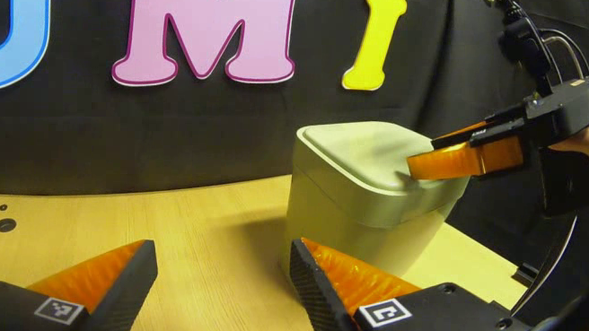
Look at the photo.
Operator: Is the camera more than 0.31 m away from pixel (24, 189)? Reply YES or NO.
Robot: YES
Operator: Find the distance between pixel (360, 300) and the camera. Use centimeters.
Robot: Roughly 9.5 cm from the viewpoint.
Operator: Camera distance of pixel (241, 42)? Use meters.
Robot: It's 0.460 m away.
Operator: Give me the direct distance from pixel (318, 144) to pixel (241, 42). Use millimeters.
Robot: It comes to 273 mm.
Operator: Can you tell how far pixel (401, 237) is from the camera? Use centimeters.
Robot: 31.4 cm, roughly.
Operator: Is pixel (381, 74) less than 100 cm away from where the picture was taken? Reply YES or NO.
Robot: YES
